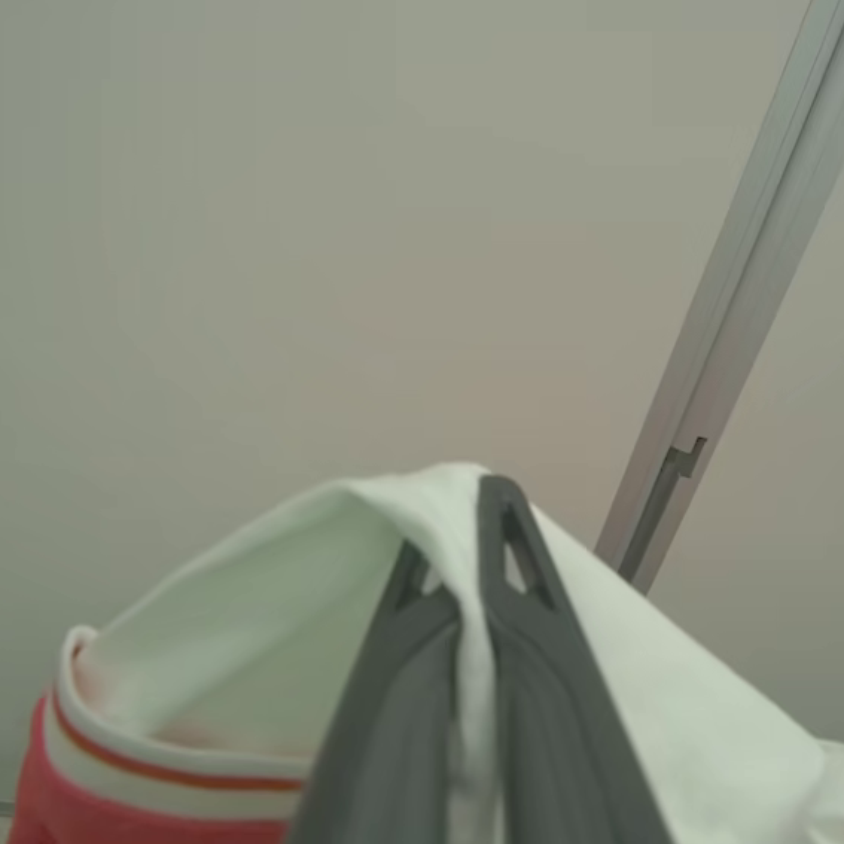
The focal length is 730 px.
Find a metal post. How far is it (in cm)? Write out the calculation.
Position in the image: (759, 264)
Edges: (718, 236), (797, 267)
Size in pixels = sqrt((797 - 718)^2 + (267 - 236)^2) = 85 px
True size ≈ 5.7 cm
Depth = focal length * true size / size in pixels = 730 * 5.7 / 85 = 49.0 cm
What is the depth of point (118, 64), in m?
0.40
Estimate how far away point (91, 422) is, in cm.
48.0
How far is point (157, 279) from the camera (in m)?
0.45
